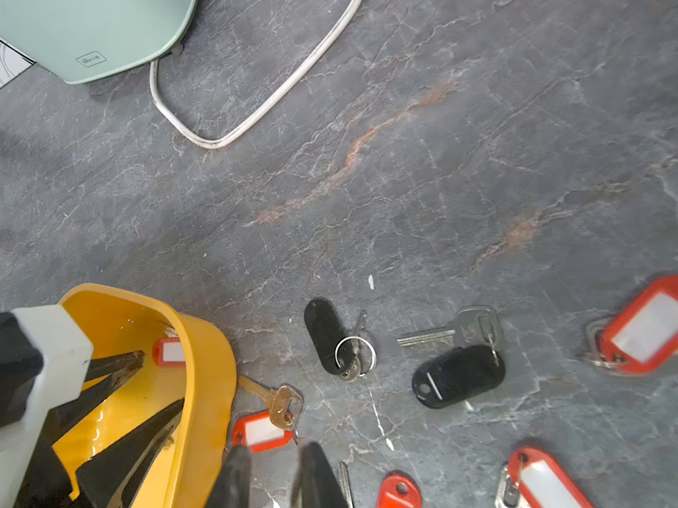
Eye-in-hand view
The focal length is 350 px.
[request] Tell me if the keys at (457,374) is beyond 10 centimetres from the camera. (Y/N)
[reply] Y.
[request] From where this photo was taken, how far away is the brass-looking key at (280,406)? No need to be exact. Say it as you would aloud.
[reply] Twenty-four centimetres.
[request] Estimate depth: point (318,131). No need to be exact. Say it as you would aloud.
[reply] Twenty-seven centimetres.
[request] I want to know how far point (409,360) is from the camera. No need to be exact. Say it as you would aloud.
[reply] Twenty-two centimetres.
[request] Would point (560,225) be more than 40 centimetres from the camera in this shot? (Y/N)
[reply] N.
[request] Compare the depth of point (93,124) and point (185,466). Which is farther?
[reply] Point (93,124).
